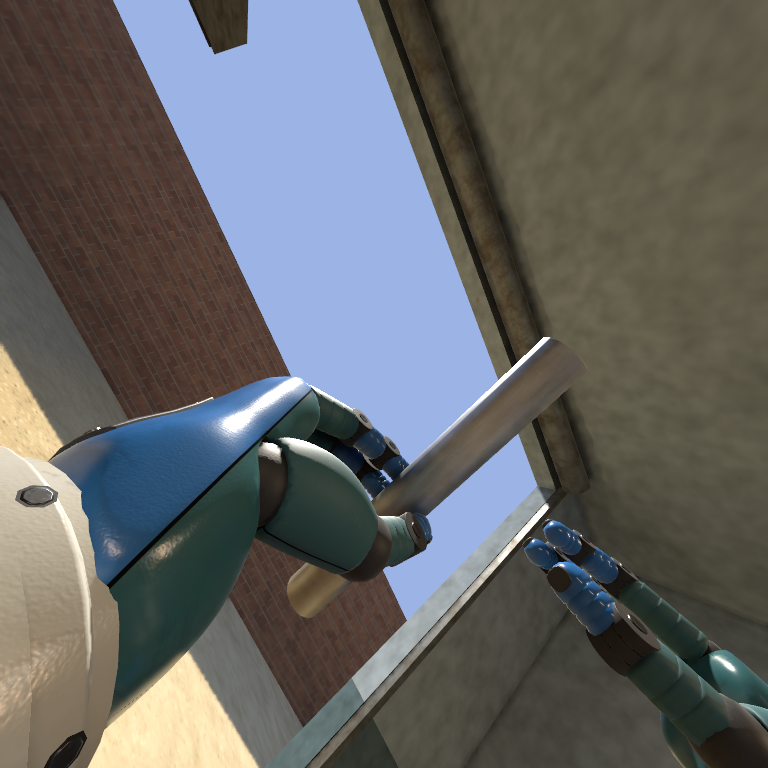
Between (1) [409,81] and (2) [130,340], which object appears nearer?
(1) [409,81]

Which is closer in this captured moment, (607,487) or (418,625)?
(418,625)

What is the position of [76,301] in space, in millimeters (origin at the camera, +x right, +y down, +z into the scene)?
(-4660, -1250, 4649)

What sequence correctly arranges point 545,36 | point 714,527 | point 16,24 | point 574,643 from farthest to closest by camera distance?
point 16,24 → point 574,643 → point 714,527 → point 545,36

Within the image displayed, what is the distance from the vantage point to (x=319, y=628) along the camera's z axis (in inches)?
237.09

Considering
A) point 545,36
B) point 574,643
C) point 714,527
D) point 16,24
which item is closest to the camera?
point 545,36

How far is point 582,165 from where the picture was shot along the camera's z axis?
1.54 metres

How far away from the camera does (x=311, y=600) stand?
0.17 metres

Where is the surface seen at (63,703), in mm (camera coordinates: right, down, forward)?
(-37, 37, 35)

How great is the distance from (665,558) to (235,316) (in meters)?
6.38

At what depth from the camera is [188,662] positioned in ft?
9.10

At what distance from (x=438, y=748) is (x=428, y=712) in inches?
8.35

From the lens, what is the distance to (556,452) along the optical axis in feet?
7.00

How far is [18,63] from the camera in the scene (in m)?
4.53

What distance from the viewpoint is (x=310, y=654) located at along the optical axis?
5905mm

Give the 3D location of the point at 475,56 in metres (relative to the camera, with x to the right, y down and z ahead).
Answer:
(0.510, -1.824, 1.708)

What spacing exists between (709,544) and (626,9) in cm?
266.6

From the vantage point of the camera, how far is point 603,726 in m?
1.62

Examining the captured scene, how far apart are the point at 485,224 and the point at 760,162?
1082mm

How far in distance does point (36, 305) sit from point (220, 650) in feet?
15.06

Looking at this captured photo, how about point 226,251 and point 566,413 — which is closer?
point 566,413

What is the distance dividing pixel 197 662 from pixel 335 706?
2.41 metres

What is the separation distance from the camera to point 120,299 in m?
4.91
